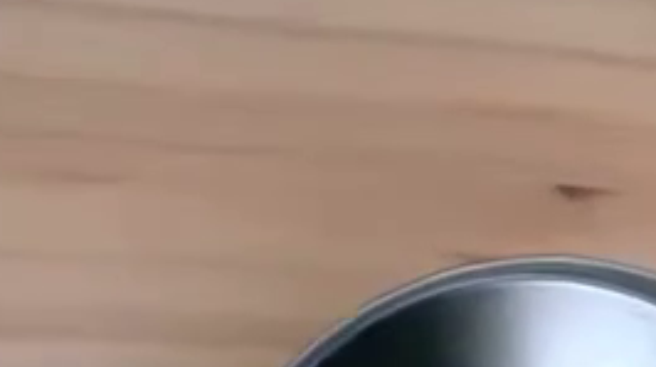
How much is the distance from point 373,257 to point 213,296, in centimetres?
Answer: Measured in 3D, the distance from point 373,257 to point 213,296 is 4 centimetres.
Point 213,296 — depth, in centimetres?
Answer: Seen from the camera, point 213,296 lies at a depth of 18 centimetres.
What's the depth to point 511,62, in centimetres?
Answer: In camera coordinates, point 511,62 has a depth of 19 centimetres.
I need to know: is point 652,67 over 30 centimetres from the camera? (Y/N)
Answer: N
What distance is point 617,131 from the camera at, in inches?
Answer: The camera is separated from point 617,131 by 7 inches.
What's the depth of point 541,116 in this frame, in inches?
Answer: Point 541,116 is at a depth of 7 inches.
